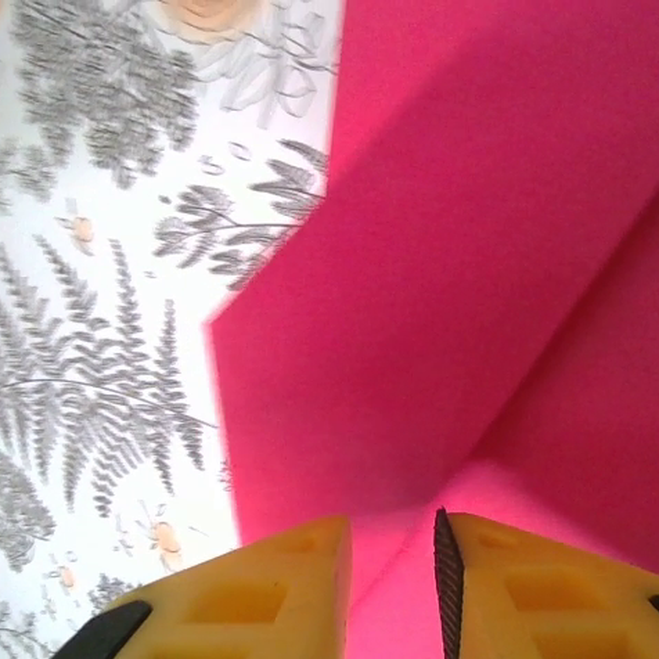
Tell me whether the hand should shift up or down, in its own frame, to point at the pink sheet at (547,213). up
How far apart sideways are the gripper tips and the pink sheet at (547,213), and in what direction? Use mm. 25 millimetres right
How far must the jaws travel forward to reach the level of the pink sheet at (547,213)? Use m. about 0.020 metres
